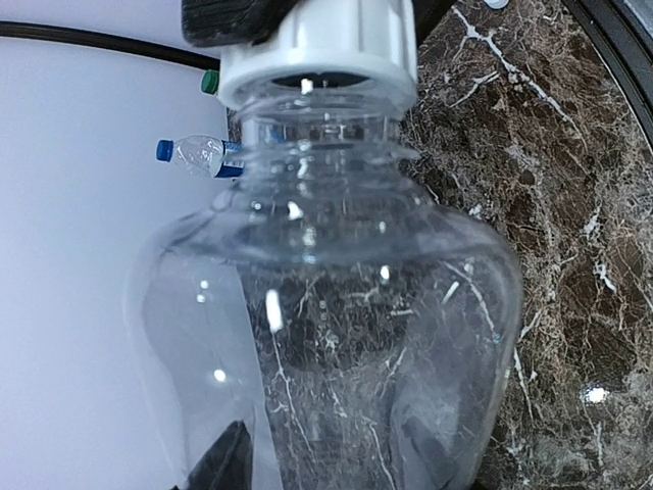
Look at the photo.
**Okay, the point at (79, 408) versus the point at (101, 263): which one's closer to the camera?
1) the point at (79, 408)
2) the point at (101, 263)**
1

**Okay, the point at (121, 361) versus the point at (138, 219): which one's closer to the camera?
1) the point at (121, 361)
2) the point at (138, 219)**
1

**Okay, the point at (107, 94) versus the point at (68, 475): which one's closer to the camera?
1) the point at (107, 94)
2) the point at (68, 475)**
2

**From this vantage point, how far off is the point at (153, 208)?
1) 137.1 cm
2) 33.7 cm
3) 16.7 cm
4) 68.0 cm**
4

